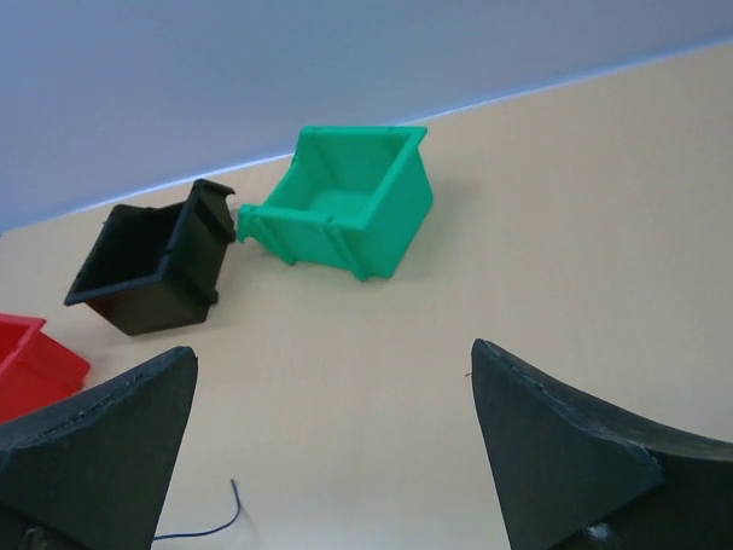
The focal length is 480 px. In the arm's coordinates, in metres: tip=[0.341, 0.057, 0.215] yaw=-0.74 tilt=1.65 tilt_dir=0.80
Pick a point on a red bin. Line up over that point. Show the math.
Red bin: at (17, 371)
Spot straight below the gripper: (459, 540)
Offset right in the image ≈ -0.362 m
Offset up in the image ≈ 0.161 m
Image right, in the arm's axes = (cos(yaw), sin(yaw)) = (cos(-0.74), sin(-0.74)) = (0.738, -0.674)
Image up, in the arm's axes = (-sin(yaw), cos(yaw)) = (0.674, 0.738)
Move = offset right × image right + offset up × image up = -0.362 × (0.738, -0.674) + 0.161 × (0.674, 0.738) = (-0.159, 0.363) m
New position = tip + move = (0.341, 0.057) + (-0.159, 0.363) = (0.182, 0.420) m
Length of the move = √((-0.159)² + 0.363²) = 0.396 m
Lined up to begin with (within 0.02 m)? 0.396 ≥ 0.02, so no
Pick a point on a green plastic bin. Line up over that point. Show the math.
Green plastic bin: at (383, 196)
Spot straight below the gripper: (459, 540)
Offset right in the image ≈ -0.003 m
Offset up in the image ≈ 0.223 m
Image right, in the arm's axes = (cos(yaw), sin(yaw)) = (cos(-0.74), sin(-0.74)) = (0.738, -0.674)
Image up, in the arm's axes = (-sin(yaw), cos(yaw)) = (0.674, 0.738)
Move = offset right × image right + offset up × image up = -0.003 × (0.738, -0.674) + 0.223 × (0.674, 0.738) = (0.148, 0.167) m
New position = tip + move = (0.341, 0.057) + (0.148, 0.167) = (0.489, 0.224) m
Length of the move = √(0.148² + 0.167²) = 0.223 m
Lined up to begin with (within 0.02 m)? 0.223 ≥ 0.02, so no
